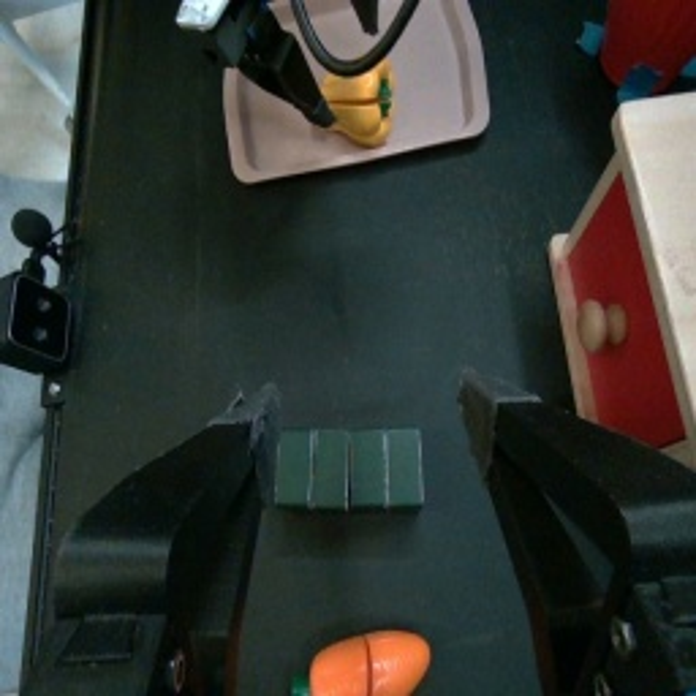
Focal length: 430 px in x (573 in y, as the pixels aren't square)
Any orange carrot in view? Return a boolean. True
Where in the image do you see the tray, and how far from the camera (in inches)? (273, 142), 14.5 in
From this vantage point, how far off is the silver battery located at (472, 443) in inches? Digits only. Not in the image.
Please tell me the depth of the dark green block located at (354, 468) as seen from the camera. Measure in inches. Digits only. 9.9
